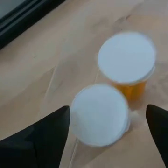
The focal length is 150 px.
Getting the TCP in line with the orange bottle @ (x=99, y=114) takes 0.6 cm left and 0.0 cm down.
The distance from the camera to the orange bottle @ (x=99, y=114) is 10.7 cm.
